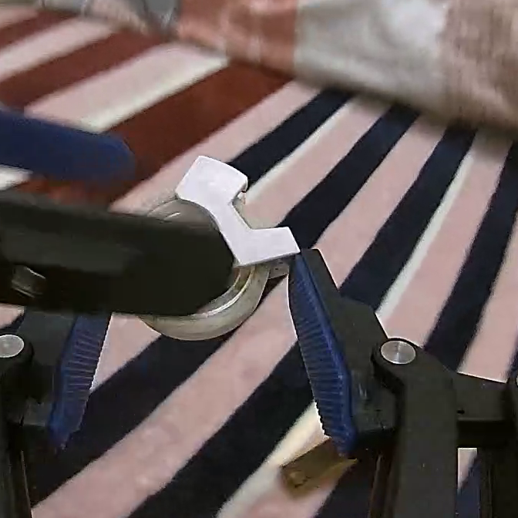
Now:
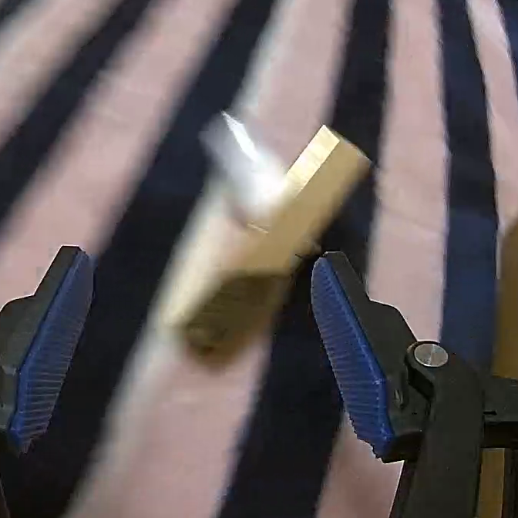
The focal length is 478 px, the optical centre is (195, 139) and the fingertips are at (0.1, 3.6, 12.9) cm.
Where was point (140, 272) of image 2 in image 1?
[273, 427]
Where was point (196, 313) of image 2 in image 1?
[298, 459]
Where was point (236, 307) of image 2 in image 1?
[324, 461]
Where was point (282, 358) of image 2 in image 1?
[338, 500]
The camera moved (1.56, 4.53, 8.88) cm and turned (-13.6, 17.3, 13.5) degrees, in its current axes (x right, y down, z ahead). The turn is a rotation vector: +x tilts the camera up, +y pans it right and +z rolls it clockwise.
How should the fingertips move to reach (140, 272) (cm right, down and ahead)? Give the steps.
In image 1: (273, 427)
Lens distortion: too large to triangulate
Estimated depth ≈ 17.1 cm
Right of the camera = (x − centre x) × depth / focal length = (140 − 195) × 17.1 / 478 = -2.0 cm
Down from the camera = (y − centre y) × depth / focal length = (272 − 139) × 17.1 / 478 = 4.8 cm
From the fingertips = (right, down, depth) − fingertips = (-2.0, 4.8, 17.1) − (0.1, 3.6, 12.9) = (-2.1, 1.2, 4.2) cm
Between the fingers? no
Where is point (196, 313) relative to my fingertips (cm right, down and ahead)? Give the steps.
In image 1: (298, 459)
Lens distortion: too large to triangulate
Estimated depth ≈ 15.2 cm
Right of the camera ≈ 0.1 cm
Down from the camera ≈ 5.8 cm
From the fingertips = (right, down, depth) − fingertips = (0.1, 5.8, 15.2) − (0.1, 3.6, 12.9) = (0.0, 2.2, 2.3) cm
Between the fingers? no
